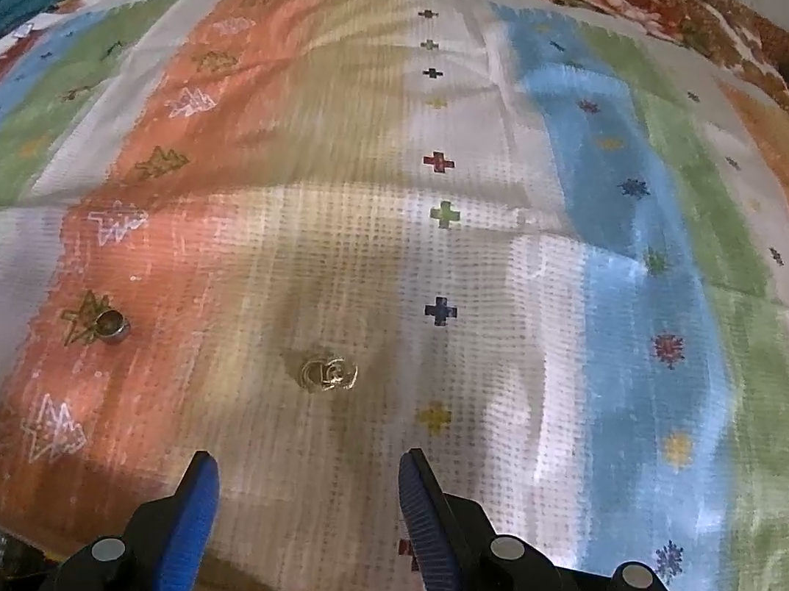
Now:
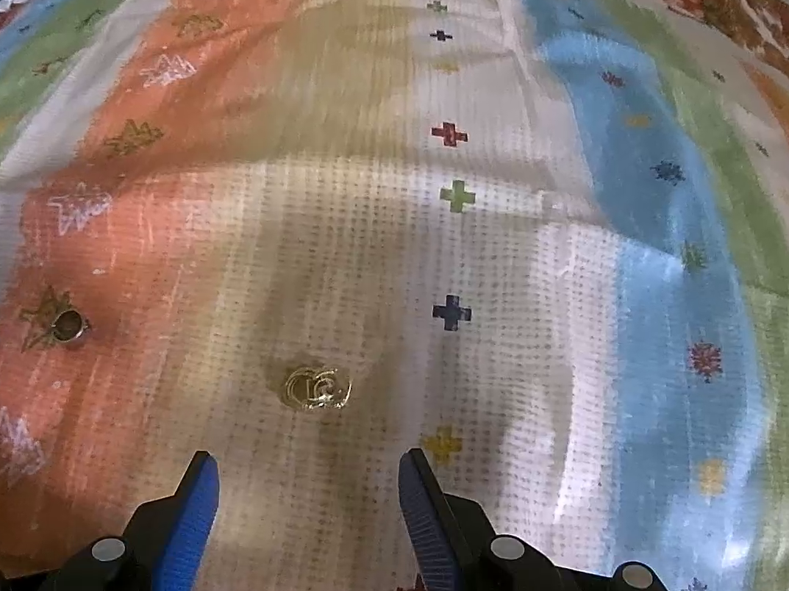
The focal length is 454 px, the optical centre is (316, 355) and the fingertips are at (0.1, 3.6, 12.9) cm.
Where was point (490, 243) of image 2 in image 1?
[472, 253]
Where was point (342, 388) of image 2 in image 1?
[349, 372]
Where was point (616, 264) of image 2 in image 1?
[583, 269]
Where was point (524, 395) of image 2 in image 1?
[503, 376]
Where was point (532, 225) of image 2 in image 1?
[508, 237]
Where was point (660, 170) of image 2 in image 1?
[627, 187]
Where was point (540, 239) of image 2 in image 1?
[515, 248]
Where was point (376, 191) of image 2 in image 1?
[376, 212]
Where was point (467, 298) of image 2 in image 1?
[453, 299]
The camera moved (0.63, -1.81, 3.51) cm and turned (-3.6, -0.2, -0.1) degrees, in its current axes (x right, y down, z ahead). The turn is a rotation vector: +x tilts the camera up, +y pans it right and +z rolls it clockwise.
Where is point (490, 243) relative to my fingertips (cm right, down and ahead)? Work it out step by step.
Match in image 1: (472, 253)
Lens distortion: small
Without the rotation = (472, 253) rotated by (3.6, 0.2, 0.1) degrees = (477, 223)
Disparity in y = 223 - 243 = -20 px
Pixels from centre = 223 - 355 = -132 px
Depth = (focal length * move down - pixels from centre * move ahead) / disparity = (454 * (-1.81) - (-132) * 3.51) / (-20) = (-821.74 - (-463.32)) / (-20) = -358.42 / (-20) = 17.9 cm
Right of the camera ≈ 7.4 cm
Down from the camera ≈ -4.8 cm
Offset = (right, down, depth) - fingertips = (7.4, -4.8, 17.9) - (0.1, 3.6, 12.9) = (7.3, -8.4, 5.0) cm
Is that point where the fingertips would close? no
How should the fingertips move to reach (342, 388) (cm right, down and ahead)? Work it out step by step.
Match in image 1: (349, 372)
Lens distortion: small
Without the rotation = (349, 372) rotated by (3.6, 0.2, 0.1) degrees = (351, 344)
Disparity in y = 344 - 388 = -44 px
Pixels from centre = 344 - 355 = -11 px
Depth = (focal length * move down - pixels from centre * move ahead) / disparity = (454 * (-1.81) - (-11) * 3.51) / (-44) = (-821.74 - (-38.61)) / (-44) = -783.13 / (-44) = 17.8 cm
Right of the camera = (x - centre x) * depth / focal length = (342 - 316) * 17.8 / 454 = 1.0 cm
Down from the camera = (y - centre y) * depth / focal length = (388 - 355) * 17.8 / 454 = 1.3 cm
Offset = (right, down, depth) - fingertips = (1.0, 1.3, 17.8) - (0.1, 3.6, 12.9) = (0.9, -2.3, 4.9) cm
Is that point where the fingertips would close? no
